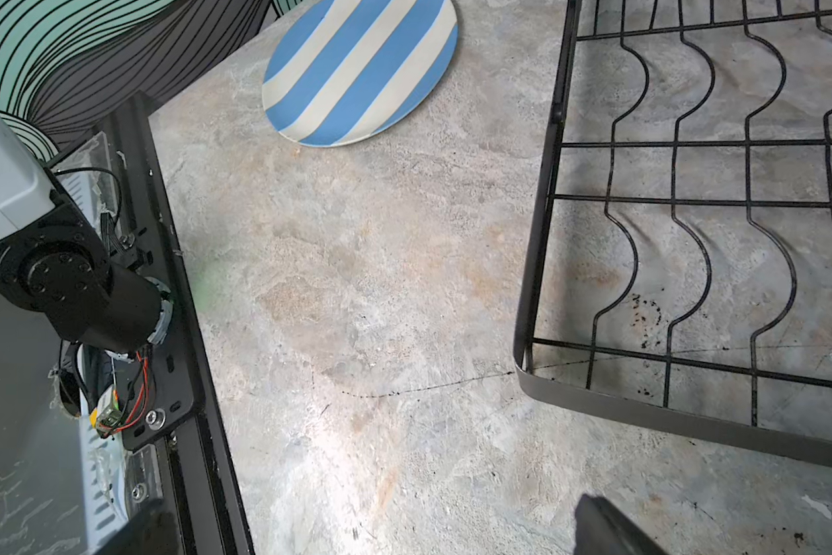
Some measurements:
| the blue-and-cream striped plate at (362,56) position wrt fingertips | 1 cm to the left, 7 cm up and 42 cm forward. |
